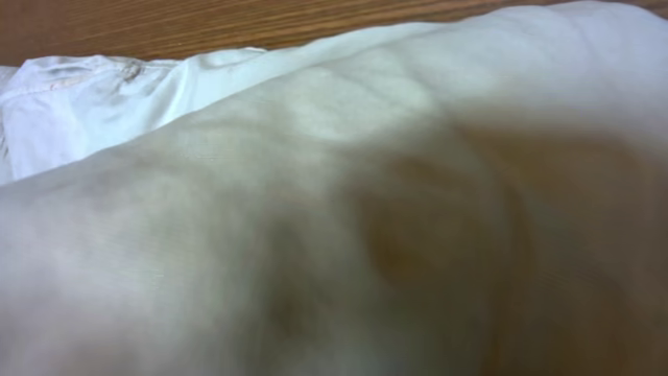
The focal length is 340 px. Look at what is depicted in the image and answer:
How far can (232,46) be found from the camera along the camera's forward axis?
0.186 metres

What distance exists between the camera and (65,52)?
0.272 meters

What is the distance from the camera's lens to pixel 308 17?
16.6 cm

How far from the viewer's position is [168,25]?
21.7cm

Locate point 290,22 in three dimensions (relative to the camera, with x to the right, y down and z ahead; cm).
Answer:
(-2.0, -8.3, 17.1)

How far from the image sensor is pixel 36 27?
0.306m

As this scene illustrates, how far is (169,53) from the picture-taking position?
0.211m

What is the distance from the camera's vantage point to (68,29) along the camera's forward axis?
27.7cm

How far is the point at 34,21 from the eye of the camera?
0.310 m

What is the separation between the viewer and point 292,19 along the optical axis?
17.0cm
